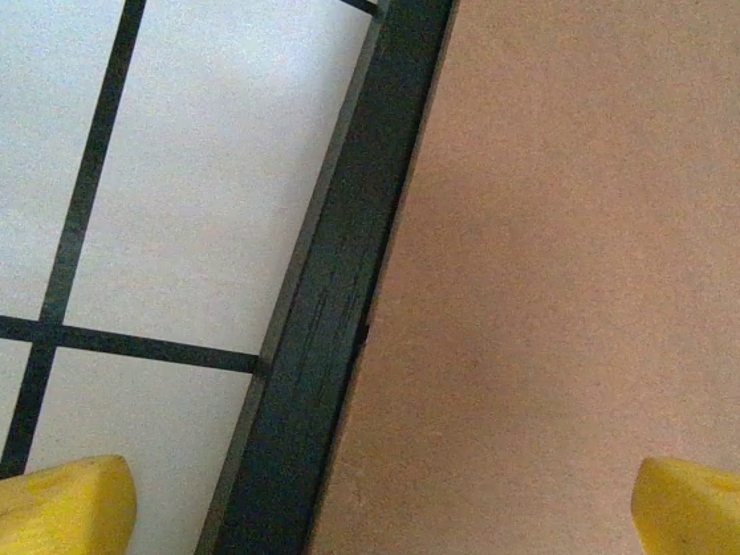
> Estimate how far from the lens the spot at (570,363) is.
~14.8 cm.
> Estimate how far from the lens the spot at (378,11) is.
~14.2 cm.
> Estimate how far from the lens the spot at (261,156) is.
~12.3 cm.
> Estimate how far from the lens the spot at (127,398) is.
~10.0 cm.
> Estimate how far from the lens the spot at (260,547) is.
~9.9 cm.
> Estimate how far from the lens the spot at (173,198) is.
~11.2 cm.
